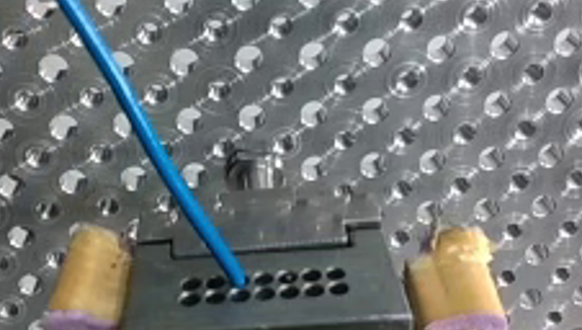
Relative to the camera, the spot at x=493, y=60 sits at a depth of twenty-five centimetres.
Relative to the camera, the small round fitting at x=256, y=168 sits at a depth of twenty-five centimetres.
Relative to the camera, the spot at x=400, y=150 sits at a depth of twenty-six centimetres.
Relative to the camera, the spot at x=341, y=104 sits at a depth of twenty-five centimetres.
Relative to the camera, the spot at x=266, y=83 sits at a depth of twenty-four centimetres.
